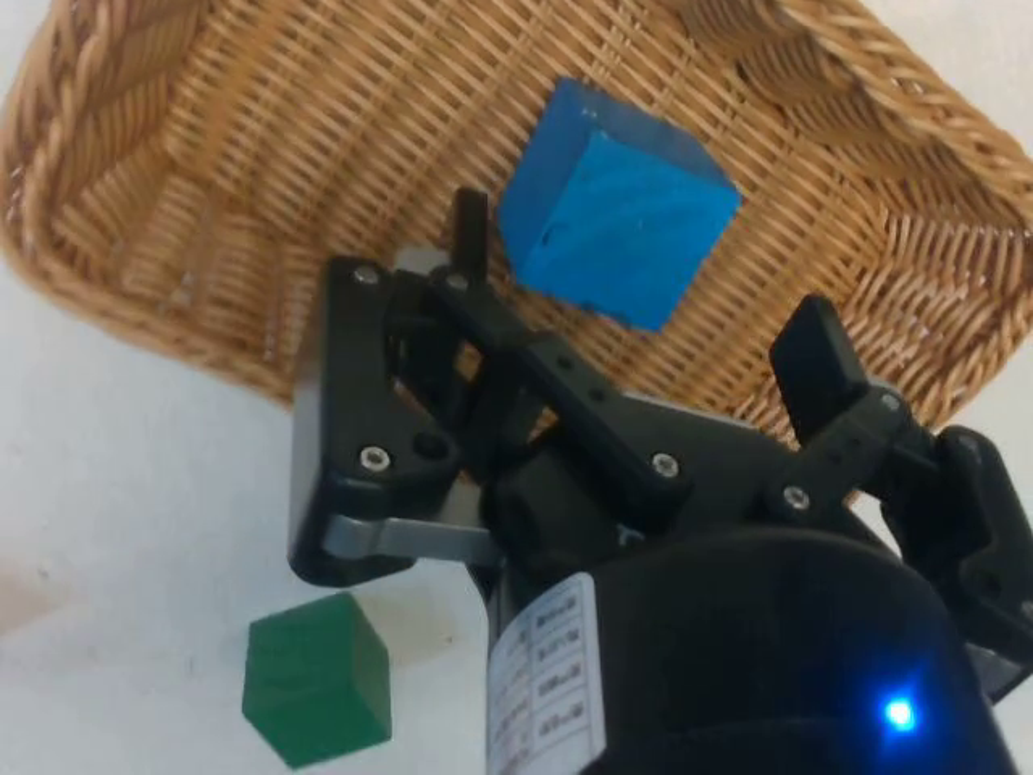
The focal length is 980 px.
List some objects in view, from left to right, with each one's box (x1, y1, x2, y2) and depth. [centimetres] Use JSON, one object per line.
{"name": "wicker basket", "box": [0, 0, 1033, 433], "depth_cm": 30.6}
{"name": "green cube", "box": [242, 594, 392, 769], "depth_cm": 41.8}

